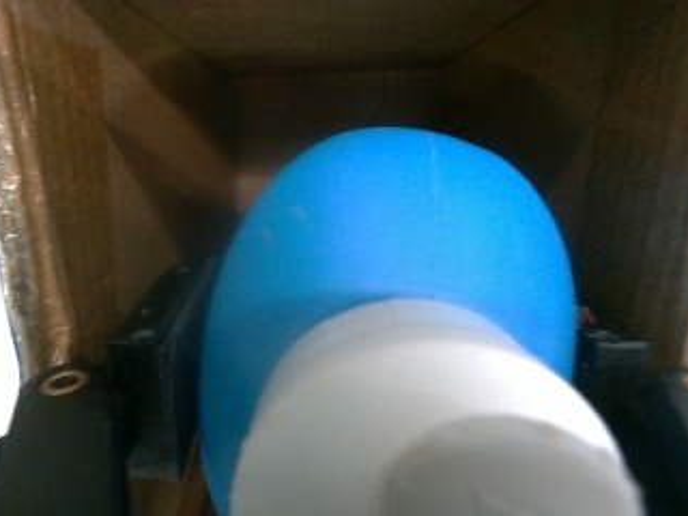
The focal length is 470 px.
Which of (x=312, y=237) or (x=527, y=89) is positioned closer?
(x=312, y=237)

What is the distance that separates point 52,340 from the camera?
0.058 m

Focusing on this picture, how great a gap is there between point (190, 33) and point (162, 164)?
0.110 ft

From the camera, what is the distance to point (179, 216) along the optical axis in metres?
0.112

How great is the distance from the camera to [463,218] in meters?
0.075

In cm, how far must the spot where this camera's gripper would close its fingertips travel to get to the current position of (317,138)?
12.2

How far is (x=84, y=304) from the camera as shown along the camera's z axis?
0.063 meters

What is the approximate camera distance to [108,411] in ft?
0.189

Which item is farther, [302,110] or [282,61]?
[302,110]

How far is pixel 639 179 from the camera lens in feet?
0.263

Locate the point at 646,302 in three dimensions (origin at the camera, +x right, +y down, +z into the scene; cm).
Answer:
(4.2, 0.6, 6.9)

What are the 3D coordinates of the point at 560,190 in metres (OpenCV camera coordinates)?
(0.040, -0.013, 0.090)

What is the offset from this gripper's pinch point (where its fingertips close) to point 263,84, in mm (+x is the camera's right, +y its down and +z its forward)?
(-37, -86, 95)

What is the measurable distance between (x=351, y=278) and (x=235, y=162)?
156 mm

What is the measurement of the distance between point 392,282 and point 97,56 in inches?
2.57

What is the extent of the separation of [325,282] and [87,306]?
0.114 feet

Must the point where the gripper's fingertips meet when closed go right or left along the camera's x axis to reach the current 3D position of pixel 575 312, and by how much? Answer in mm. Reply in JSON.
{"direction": "right", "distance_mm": 39}

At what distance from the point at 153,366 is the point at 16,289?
0.073 ft

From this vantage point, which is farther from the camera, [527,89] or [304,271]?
[527,89]

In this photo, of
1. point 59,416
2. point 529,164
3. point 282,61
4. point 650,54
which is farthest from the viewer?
point 282,61

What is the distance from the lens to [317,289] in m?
0.071

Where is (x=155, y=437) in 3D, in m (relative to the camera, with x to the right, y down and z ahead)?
(-0.029, 0.027, 0.069)

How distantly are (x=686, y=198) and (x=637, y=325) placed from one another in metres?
0.019

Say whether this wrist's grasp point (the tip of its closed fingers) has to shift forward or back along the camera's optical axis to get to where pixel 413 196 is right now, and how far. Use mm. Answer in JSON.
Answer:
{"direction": "back", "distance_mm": 40}

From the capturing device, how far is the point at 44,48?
6.3 cm

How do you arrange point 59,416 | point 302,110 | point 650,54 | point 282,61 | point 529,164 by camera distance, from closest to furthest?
point 59,416, point 650,54, point 529,164, point 282,61, point 302,110

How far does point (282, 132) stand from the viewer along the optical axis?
0.215 metres
